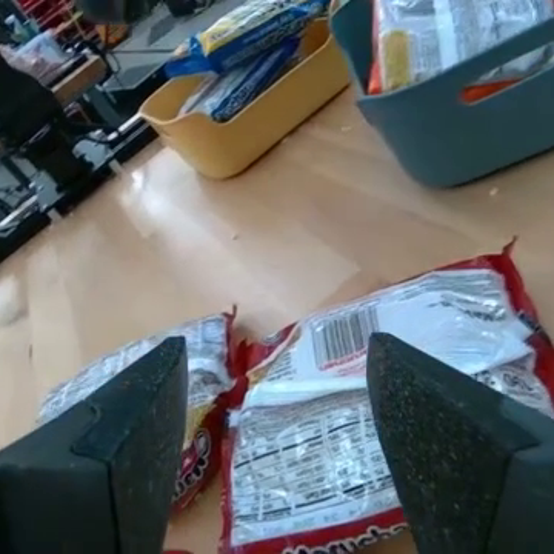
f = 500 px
### Seen in this image, does the gripper lie left or right of the teal bin at [454, 139]?
left

### Someone wants to drag the teal bin at [454, 139] to the dark red-and-white Maruchan packet at [311, 499]. Do they drag it right or left in the picture?
left

### Camera-relative depth: does the dark red-and-white Maruchan packet at [311, 499] move closer or farther to get to the teal bin at [454, 139]?
farther

### Within the camera frame, is the dark red-and-white Maruchan packet at [311, 499] situated up or down from the teal bin at [454, 139]?
down

